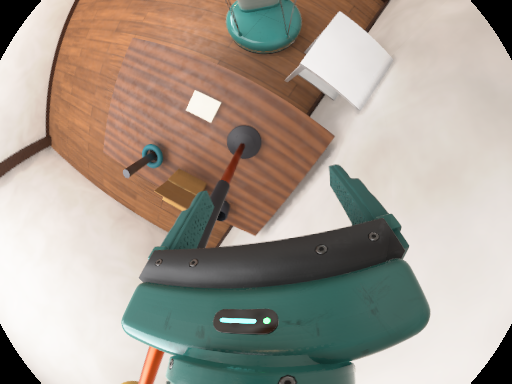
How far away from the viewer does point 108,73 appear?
40.99 inches

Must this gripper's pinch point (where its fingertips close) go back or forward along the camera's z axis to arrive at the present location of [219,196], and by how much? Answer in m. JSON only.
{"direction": "forward", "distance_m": 0.153}

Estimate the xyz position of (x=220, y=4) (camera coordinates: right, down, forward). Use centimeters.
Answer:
(-29.0, -153.2, 79.3)

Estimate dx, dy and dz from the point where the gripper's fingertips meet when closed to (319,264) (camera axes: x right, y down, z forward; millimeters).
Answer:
(10, 27, -102)

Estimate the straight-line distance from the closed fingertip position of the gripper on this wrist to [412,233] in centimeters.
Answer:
31.9

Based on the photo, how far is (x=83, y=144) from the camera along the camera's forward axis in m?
1.45

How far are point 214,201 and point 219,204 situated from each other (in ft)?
0.03

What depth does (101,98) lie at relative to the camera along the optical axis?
1.18 m

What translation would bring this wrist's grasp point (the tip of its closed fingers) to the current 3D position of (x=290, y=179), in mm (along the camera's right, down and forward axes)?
(137, -50, 576)

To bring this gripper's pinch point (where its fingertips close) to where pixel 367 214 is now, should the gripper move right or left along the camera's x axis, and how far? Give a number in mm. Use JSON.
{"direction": "right", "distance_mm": 49}

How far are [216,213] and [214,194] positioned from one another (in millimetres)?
40

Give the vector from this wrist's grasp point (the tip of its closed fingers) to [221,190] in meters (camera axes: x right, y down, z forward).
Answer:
(-0.074, 0.001, 0.164)

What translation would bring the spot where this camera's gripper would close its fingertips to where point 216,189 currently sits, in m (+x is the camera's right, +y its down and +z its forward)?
(-0.084, -0.001, 0.165)

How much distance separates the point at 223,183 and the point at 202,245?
0.14m

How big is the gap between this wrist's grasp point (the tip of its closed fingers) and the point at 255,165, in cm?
56.3

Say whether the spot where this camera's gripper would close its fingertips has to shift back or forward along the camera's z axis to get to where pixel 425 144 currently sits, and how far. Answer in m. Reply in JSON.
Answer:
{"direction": "forward", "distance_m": 0.109}

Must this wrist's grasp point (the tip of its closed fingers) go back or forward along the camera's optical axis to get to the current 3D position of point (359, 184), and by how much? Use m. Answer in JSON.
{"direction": "back", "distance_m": 0.051}

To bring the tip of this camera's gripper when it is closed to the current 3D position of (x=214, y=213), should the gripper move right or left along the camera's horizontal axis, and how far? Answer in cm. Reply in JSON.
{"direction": "left", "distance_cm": 7.9}

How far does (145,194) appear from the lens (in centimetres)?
178.1

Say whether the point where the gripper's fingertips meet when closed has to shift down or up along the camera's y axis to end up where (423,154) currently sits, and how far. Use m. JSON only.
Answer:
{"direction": "up", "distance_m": 0.084}
